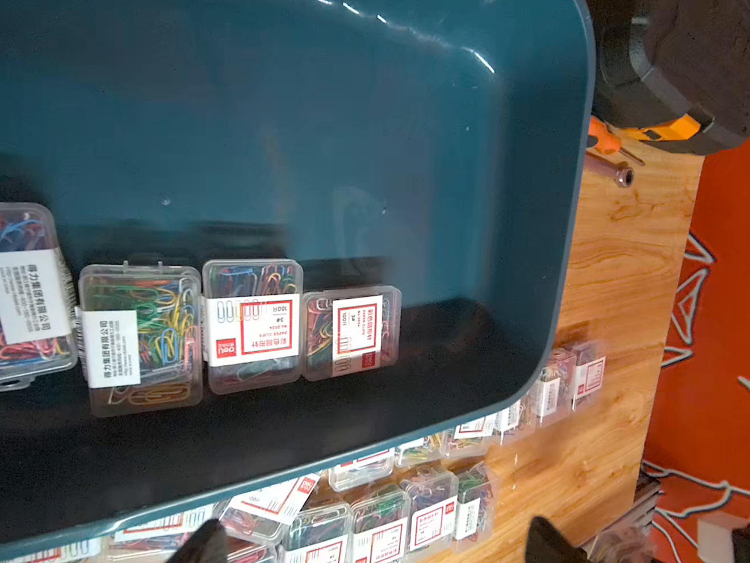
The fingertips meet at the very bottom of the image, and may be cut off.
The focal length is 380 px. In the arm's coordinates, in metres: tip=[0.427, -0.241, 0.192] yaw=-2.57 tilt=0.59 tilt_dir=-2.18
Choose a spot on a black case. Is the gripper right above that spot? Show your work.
Black case: at (688, 50)
Spot straight below the gripper: (241, 363)
Offset right in the picture ~ 0.338 m
Offset up in the picture ~ 0.187 m
Picture right, in the arm's axes = (cos(yaw), sin(yaw)) = (cos(-2.57), sin(-2.57)) = (-0.841, -0.541)
Picture up, in the arm's axes = (-sin(yaw), cos(yaw)) = (0.541, -0.841)
Move = offset right * picture right + offset up * picture up = 0.338 * (-0.841, -0.541) + 0.187 * (0.541, -0.841) = (-0.183, -0.340) m
Goal = tip + move = (0.427, -0.241) + (-0.183, -0.340) = (0.244, -0.581) m
Length of the move = sqrt((-0.183)**2 + (-0.340)**2) = 0.386 m
Lined up (within 0.02 m)? 0.386 >= 0.02, so no
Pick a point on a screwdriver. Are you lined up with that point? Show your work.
Screwdriver: at (605, 142)
Spot straight below the gripper: (241, 363)
Offset right in the picture ~ 0.335 m
Offset up in the picture ~ 0.132 m
Picture right, in the arm's axes = (cos(yaw), sin(yaw)) = (cos(-2.57), sin(-2.57)) = (-0.841, -0.541)
Picture up, in the arm's axes = (-sin(yaw), cos(yaw)) = (0.541, -0.841)
Move = offset right * picture right + offset up * picture up = 0.335 * (-0.841, -0.541) + 0.132 * (0.541, -0.841) = (-0.210, -0.292) m
Goal = tip + move = (0.427, -0.241) + (-0.210, -0.292) = (0.217, -0.533) m
Length of the move = sqrt((-0.210)**2 + (-0.292)**2) = 0.360 m
Lined up (within 0.02 m)? 0.360 >= 0.02, so no
